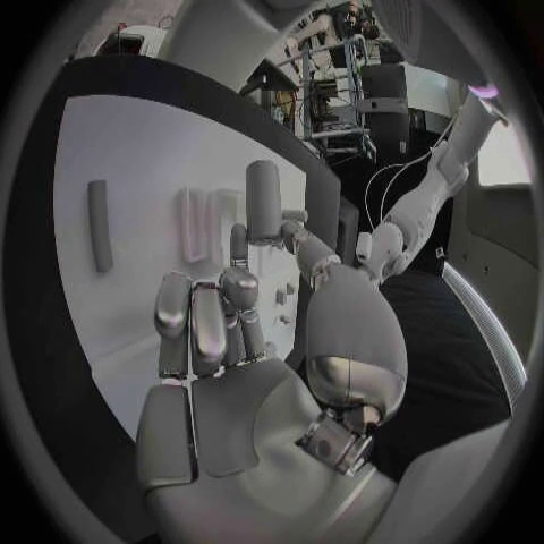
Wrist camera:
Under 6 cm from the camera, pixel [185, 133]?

No.

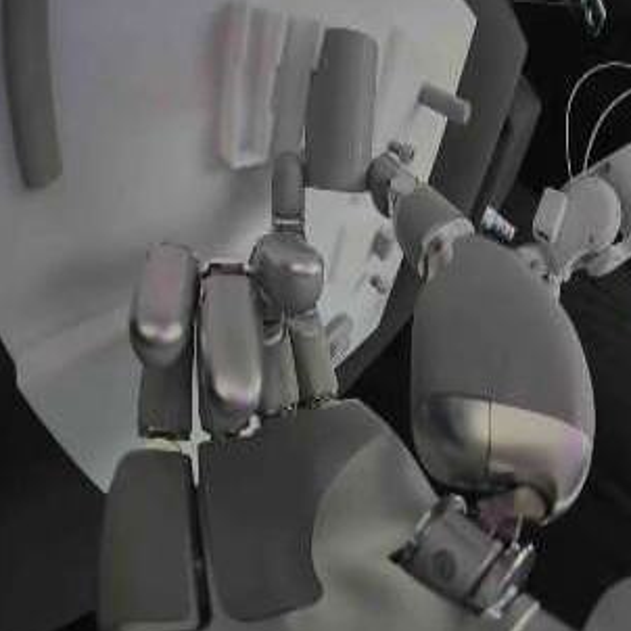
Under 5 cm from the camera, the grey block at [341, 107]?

No.

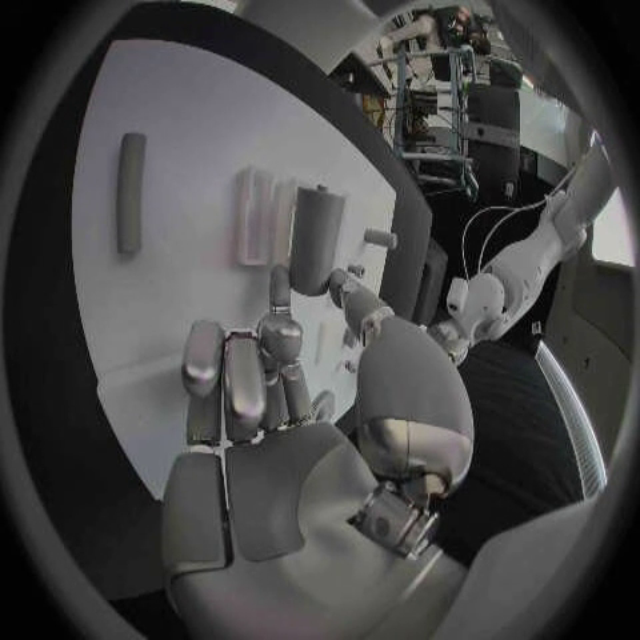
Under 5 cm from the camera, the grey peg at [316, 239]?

No.

